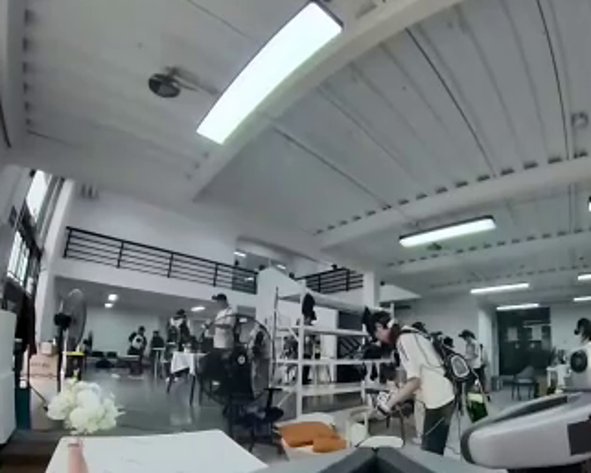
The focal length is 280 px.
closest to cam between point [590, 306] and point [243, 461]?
point [243, 461]
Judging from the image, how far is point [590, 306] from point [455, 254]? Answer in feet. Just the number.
9.4
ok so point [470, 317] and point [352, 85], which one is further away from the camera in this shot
point [470, 317]
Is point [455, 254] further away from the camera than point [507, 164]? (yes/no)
Yes
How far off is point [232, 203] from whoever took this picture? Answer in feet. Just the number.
12.1
